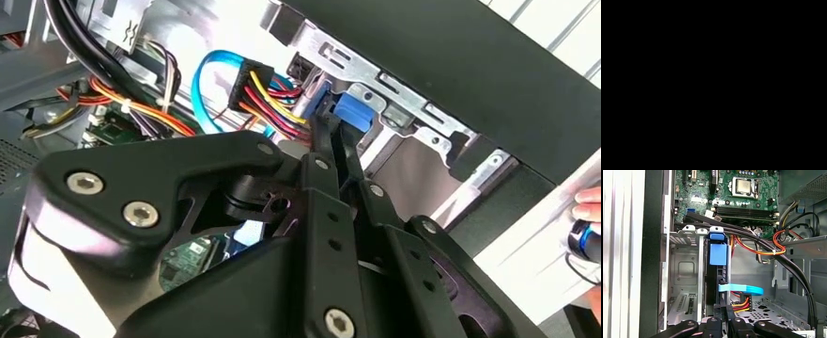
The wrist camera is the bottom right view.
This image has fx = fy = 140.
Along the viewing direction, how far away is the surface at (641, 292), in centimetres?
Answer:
Depth: 14.4 centimetres.
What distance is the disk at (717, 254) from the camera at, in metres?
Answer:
The camera is 0.172 metres from the disk at (717, 254).
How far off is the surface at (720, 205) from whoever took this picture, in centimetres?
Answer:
About 31.8 centimetres.
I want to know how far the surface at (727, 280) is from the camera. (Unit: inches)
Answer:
The depth is 7.2 inches.
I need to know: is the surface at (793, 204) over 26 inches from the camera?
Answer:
no
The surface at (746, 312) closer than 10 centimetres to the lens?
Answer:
no
